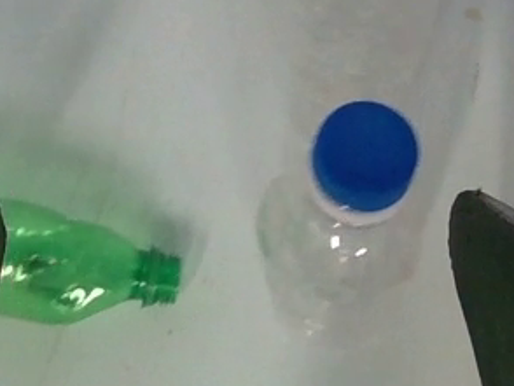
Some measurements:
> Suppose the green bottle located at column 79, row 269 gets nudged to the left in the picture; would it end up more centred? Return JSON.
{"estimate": "no"}
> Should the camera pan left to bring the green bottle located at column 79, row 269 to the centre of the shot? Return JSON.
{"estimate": "yes"}
